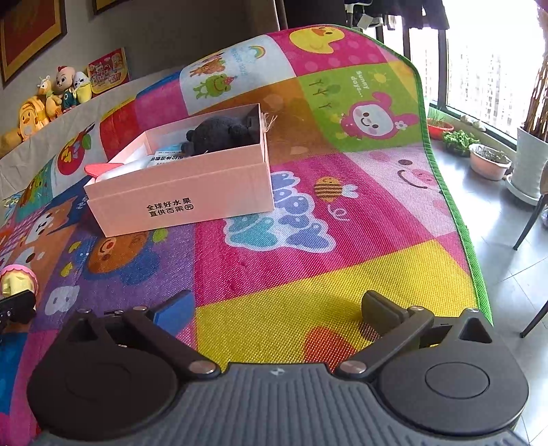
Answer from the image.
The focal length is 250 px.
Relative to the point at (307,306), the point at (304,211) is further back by 8.1 centimetres.
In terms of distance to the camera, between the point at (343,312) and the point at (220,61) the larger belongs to the point at (220,61).
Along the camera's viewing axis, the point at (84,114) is 86.3 centimetres out.
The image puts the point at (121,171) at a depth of 26.0 centimetres.
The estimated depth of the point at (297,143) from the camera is 37.9 centimetres.
